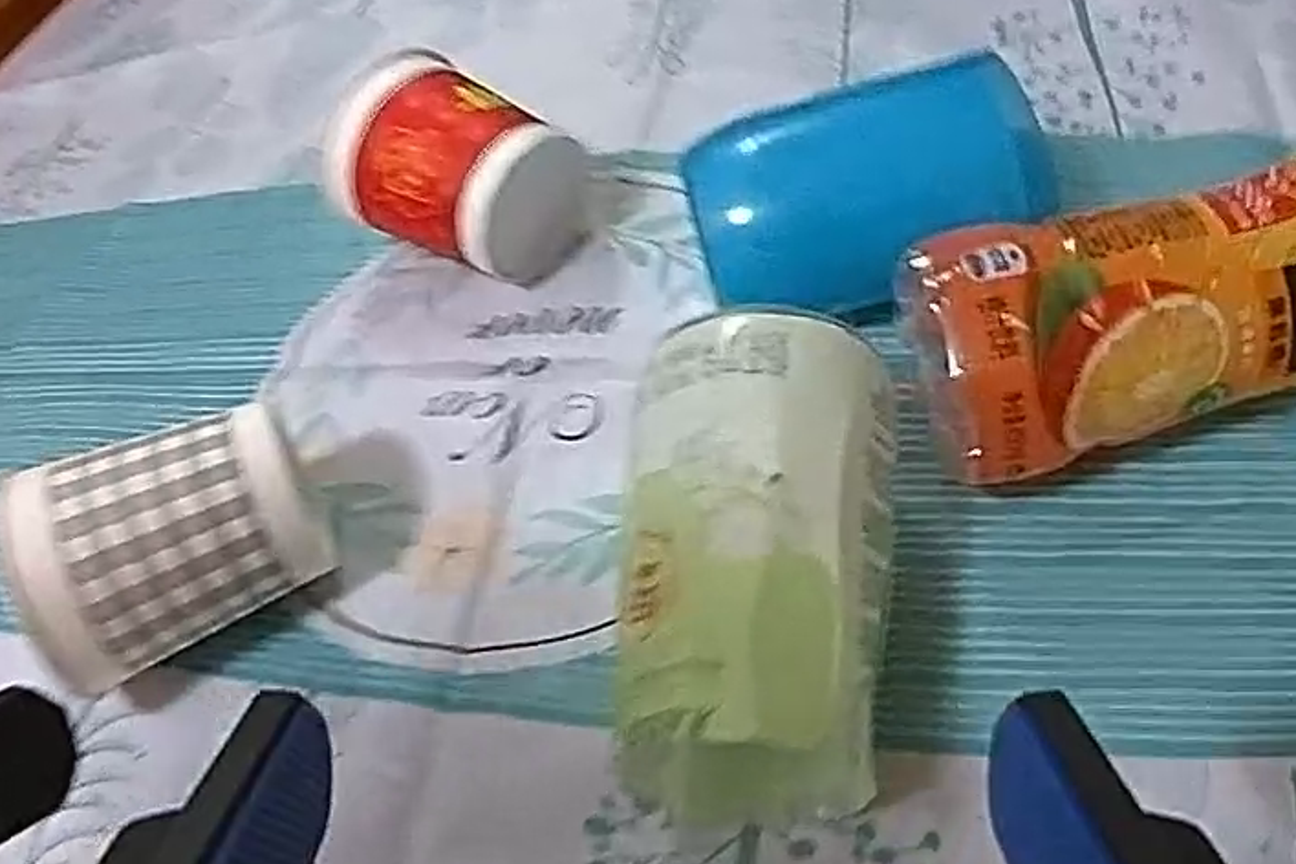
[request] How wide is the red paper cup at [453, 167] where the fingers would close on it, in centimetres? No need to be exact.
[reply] 6
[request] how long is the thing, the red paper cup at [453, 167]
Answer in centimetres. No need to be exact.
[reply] 10
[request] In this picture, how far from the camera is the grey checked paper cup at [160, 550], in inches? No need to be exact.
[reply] 11
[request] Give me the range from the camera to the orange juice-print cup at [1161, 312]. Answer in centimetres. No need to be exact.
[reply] 24
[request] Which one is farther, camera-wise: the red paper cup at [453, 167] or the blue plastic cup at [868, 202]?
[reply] red paper cup
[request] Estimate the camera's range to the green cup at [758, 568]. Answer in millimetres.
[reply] 220
